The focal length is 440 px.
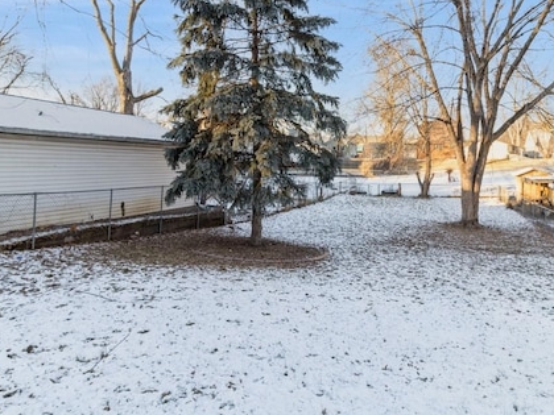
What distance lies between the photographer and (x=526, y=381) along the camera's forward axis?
3963 mm

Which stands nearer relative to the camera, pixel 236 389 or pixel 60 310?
pixel 236 389

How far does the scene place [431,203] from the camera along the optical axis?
22.9m

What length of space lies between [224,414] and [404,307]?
3.26 metres

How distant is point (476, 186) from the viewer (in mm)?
13302

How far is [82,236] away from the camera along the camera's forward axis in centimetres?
1044

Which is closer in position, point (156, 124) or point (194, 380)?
point (194, 380)

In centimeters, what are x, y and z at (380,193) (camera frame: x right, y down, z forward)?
(683, -98, 2806)

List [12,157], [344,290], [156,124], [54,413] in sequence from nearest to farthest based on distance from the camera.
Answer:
[54,413] < [344,290] < [12,157] < [156,124]

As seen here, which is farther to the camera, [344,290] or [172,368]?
[344,290]

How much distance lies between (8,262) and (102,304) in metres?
3.32

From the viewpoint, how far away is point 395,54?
14.3 meters

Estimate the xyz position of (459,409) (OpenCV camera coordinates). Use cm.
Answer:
(150, 164, 356)

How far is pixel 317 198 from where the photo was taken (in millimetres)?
23476

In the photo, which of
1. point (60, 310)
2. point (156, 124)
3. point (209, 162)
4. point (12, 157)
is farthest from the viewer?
point (156, 124)

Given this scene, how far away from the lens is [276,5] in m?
8.55

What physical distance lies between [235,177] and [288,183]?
1094 mm

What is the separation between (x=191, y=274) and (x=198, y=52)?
428 centimetres

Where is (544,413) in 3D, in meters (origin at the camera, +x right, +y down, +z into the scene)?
(2.18, 1.67, 3.48)

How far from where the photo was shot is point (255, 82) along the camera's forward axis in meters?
8.85

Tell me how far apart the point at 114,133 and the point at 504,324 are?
37.8ft

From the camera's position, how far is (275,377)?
410 centimetres

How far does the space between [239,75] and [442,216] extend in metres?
11.2
